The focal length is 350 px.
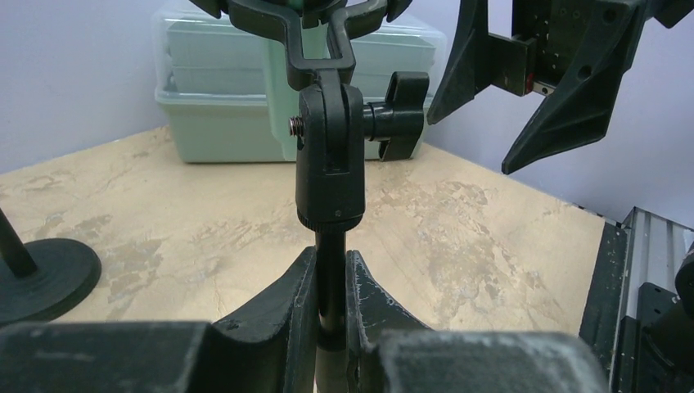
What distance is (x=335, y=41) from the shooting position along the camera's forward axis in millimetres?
103

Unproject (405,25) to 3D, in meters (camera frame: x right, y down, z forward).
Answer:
(0.080, -0.254, 0.518)

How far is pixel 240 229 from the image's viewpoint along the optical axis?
44.9 cm

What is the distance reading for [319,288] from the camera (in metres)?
0.122

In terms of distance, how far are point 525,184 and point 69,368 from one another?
675 mm

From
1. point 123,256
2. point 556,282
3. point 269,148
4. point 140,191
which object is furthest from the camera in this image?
point 269,148

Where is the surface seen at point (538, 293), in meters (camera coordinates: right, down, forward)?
(0.224, 0.114, 0.420)

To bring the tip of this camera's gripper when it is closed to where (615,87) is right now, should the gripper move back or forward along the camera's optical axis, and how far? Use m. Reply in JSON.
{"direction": "forward", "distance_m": 0.087}

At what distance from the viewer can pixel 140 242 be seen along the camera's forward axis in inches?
16.20

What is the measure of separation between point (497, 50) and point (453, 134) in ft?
1.329

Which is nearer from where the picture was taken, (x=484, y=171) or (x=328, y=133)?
(x=328, y=133)

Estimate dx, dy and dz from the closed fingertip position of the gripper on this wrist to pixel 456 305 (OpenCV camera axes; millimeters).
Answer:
(124, 95, 243)

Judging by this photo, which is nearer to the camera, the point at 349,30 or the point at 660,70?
the point at 349,30

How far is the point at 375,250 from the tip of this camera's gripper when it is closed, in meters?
0.303

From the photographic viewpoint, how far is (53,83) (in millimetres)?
492

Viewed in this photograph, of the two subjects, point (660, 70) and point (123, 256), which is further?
point (660, 70)

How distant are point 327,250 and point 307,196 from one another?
0.071ft

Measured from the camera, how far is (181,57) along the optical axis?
0.462 metres

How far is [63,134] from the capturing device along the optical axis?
0.524 metres

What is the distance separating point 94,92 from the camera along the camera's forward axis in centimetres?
53.5

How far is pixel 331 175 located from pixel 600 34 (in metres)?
0.222

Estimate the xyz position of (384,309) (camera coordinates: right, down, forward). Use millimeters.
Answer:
(8, 26, 83)

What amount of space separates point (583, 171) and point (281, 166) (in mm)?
514

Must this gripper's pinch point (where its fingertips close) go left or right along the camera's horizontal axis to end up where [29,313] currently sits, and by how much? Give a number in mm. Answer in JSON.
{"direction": "left", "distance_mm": 281}

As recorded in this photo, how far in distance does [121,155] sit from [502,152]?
2.167 ft

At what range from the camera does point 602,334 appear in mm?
383

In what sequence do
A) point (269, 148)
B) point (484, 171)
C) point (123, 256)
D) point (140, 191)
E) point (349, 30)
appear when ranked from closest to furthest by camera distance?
point (349, 30)
point (123, 256)
point (140, 191)
point (269, 148)
point (484, 171)
